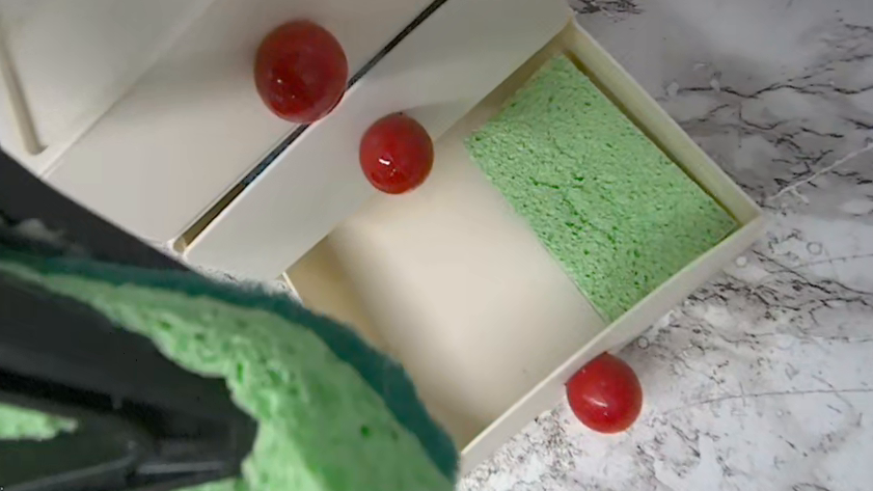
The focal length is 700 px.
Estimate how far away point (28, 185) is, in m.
0.096
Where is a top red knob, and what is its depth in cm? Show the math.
Pixel: (303, 65)
Opposite edges: (258, 93), (343, 50)
Span in pixels = √((343 - 258)² + (93 - 50)²) = 95 px
True span ≈ 3.0 cm
Depth = focal length · true span / span in pixels = 700 · 3.0 / 95 = 22.1 cm
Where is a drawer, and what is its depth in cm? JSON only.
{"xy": [505, 14], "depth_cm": 27.5}
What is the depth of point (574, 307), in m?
0.349
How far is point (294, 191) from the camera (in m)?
0.290
